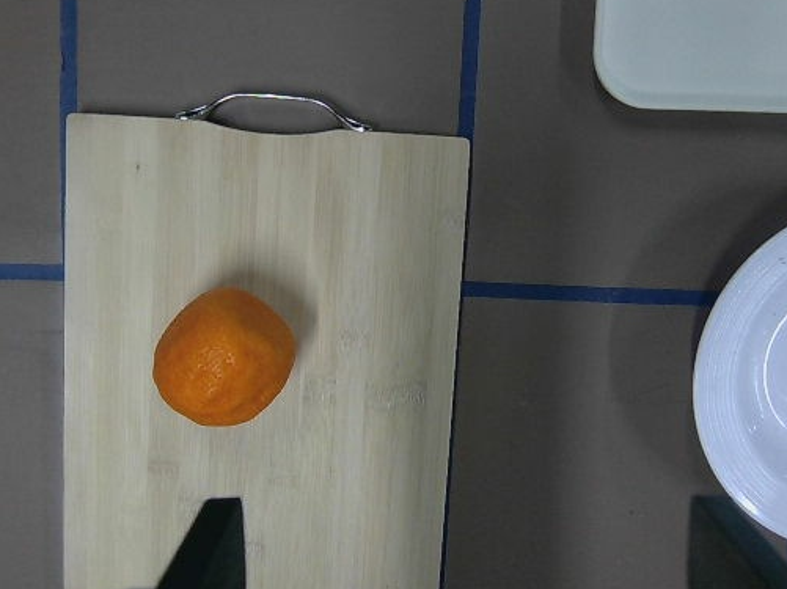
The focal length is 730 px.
How far should I advance the hand so its fingertips are level with the orange? In mm, please. Number only.
Answer: 226
need to line the fingers up with the orange, which way, left or right?
Answer: left
